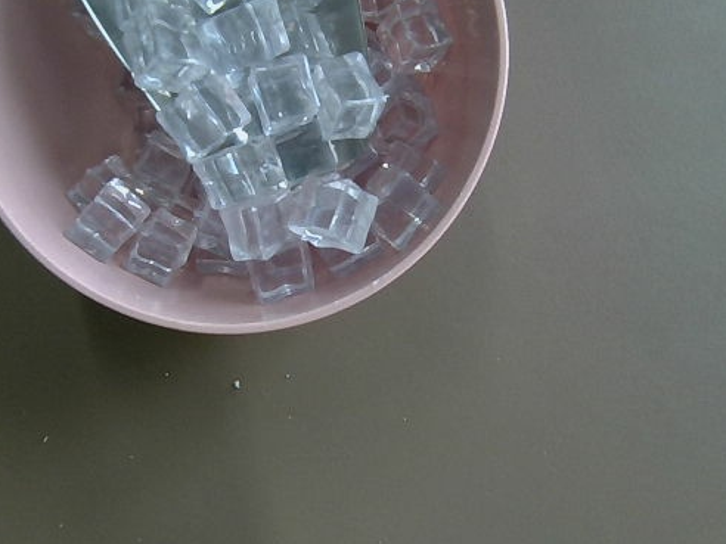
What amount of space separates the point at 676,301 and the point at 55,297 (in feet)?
1.009

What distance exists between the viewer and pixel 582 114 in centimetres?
34.9

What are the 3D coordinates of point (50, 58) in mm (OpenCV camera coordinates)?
(-133, -91, 288)

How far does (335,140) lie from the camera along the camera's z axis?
26.3cm

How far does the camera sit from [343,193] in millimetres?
247

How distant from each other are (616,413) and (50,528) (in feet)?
0.935

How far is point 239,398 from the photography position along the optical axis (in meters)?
0.333

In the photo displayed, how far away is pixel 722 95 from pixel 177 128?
269 mm

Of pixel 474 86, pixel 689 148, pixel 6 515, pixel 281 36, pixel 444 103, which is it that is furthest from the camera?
pixel 689 148

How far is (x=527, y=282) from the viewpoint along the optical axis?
13.50 inches

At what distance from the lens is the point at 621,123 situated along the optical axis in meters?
0.349

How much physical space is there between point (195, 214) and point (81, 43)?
0.324 ft

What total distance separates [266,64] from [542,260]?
171mm

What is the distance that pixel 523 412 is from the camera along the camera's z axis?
339mm

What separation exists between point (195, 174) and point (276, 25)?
2.78 inches

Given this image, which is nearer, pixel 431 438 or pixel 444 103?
pixel 444 103

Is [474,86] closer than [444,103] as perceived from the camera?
Yes

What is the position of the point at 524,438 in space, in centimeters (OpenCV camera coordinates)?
(7.9, 8.2, 33.9)

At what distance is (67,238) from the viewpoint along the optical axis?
261 millimetres

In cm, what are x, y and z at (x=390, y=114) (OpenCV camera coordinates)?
(1.1, -6.7, 29.5)

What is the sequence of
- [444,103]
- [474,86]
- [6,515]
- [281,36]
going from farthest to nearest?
[6,515] > [444,103] > [474,86] > [281,36]

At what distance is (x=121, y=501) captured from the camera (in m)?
0.327

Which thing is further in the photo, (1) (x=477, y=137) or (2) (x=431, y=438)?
(2) (x=431, y=438)
